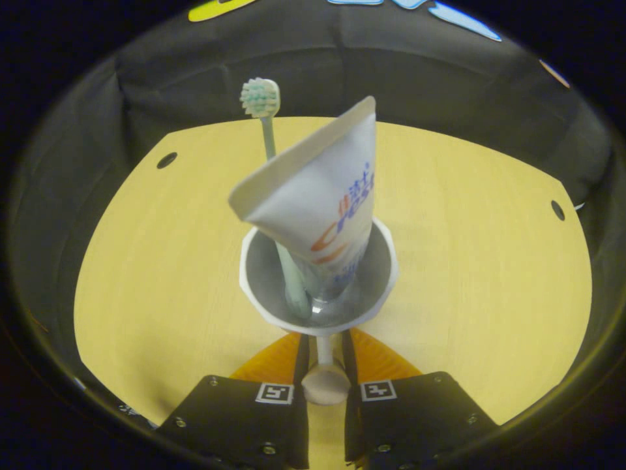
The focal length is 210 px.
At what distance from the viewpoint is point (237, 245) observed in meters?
0.246

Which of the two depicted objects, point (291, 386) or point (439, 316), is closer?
point (291, 386)

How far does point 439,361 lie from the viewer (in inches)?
6.02

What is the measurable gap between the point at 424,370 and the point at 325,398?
17.1cm

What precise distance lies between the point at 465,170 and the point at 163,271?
51.1 centimetres

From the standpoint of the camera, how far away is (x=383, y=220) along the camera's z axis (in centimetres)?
24.1

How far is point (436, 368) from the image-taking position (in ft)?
0.491

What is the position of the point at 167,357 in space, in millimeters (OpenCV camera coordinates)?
(-199, 182, 180)

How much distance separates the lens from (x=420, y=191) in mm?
256

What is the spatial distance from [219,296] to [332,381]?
187mm

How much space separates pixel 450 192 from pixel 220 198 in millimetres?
340

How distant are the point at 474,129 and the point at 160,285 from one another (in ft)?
2.234

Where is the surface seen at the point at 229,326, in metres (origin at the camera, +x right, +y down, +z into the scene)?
(-0.094, 0.114, 0.198)

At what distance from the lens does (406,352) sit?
0.167 metres

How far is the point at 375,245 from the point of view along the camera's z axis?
0.108m

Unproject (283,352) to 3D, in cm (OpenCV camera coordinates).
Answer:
(-1.7, 7.3, 9.7)

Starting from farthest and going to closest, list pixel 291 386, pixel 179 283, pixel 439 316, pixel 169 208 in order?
pixel 169 208, pixel 179 283, pixel 439 316, pixel 291 386

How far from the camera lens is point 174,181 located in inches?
12.86

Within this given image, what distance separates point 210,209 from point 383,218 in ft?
0.785

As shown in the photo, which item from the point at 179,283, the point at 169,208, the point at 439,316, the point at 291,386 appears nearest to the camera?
the point at 291,386

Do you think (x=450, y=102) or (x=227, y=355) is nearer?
(x=227, y=355)

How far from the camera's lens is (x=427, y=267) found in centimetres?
20.6

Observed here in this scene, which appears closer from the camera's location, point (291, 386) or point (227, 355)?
point (291, 386)
